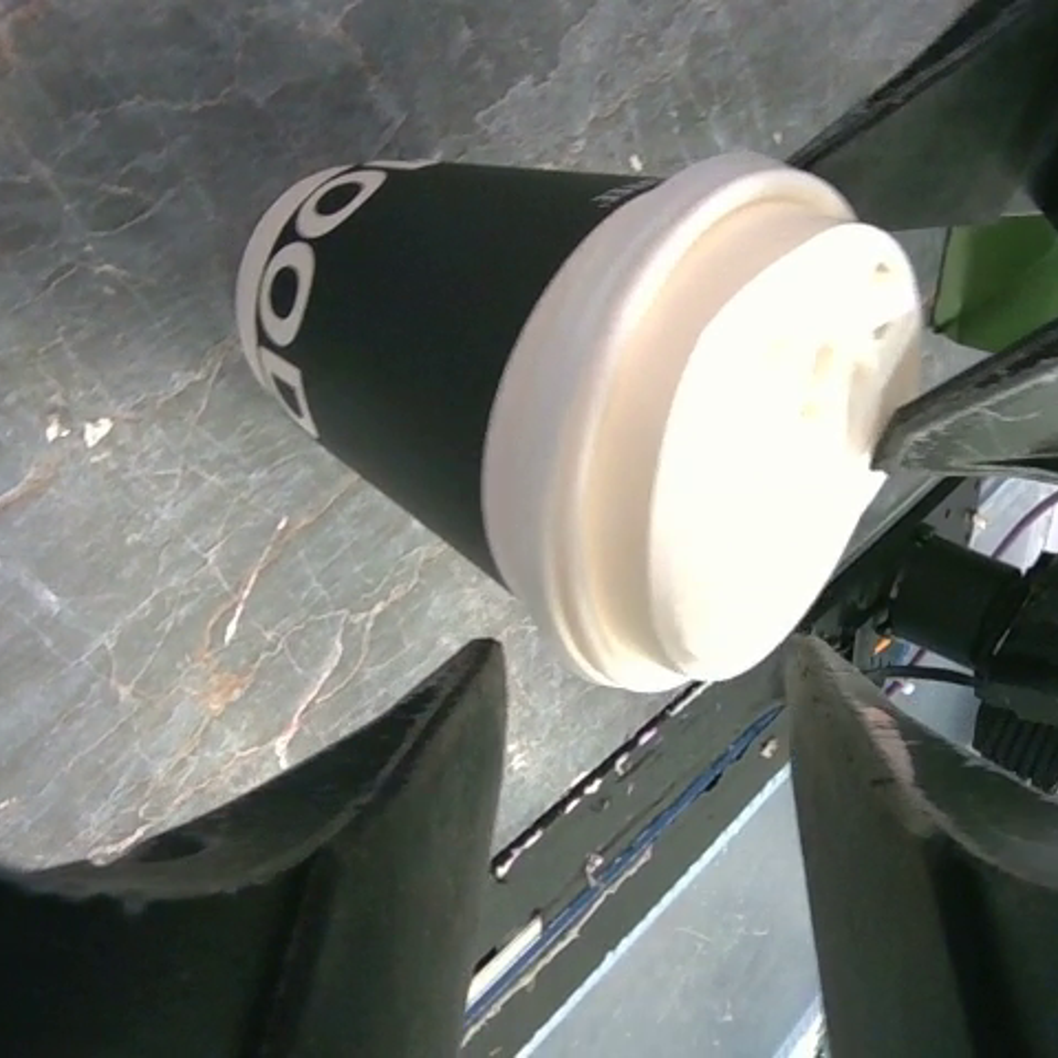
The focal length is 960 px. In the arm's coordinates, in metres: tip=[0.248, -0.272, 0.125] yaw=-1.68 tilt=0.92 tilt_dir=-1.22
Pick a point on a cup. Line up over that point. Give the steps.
Cup: pixel (589, 353)
Spot straight below the gripper: (642, 651)
Error right in the picture ≈ -0.002 m
Error up in the picture ≈ 0.047 m
Picture right, in the arm's axes = (cos(yaw), sin(yaw)) = (cos(-1.68), sin(-1.68)) = (-0.109, -0.994)
Picture up, in the arm's axes = (-sin(yaw), cos(yaw)) = (0.994, -0.109)
Move = error right · picture right + error up · picture up = -0.002 · (-0.109, -0.994) + 0.047 · (0.994, -0.109) = (0.047, -0.003) m
Goal = tip + move = (0.248, -0.272) + (0.047, -0.003) = (0.295, -0.275) m
Length of the move = √(0.047² + (-0.003)²) = 0.047 m
Lined up before moving (within 0.02 m)? 0.047 ≥ 0.02, so no
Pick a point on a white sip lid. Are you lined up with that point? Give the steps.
White sip lid: pixel (706, 384)
Spot straight below the gripper: (642, 651)
Error right in the picture ≈ 0.010 m
Error up in the picture ≈ 0.041 m
Picture right, in the arm's axes = (cos(yaw), sin(yaw)) = (cos(-1.68), sin(-1.68)) = (-0.109, -0.994)
Picture up, in the arm's axes = (-sin(yaw), cos(yaw)) = (0.994, -0.109)
Move = error right · picture right + error up · picture up = 0.010 · (-0.109, -0.994) + 0.041 · (0.994, -0.109) = (0.040, -0.014) m
Goal = tip + move = (0.248, -0.272) + (0.040, -0.014) = (0.288, -0.286) m
Length of the move = √(0.040² + (-0.014)²) = 0.042 m
Lined up (within 0.02 m)? 0.042 ≥ 0.02, so no
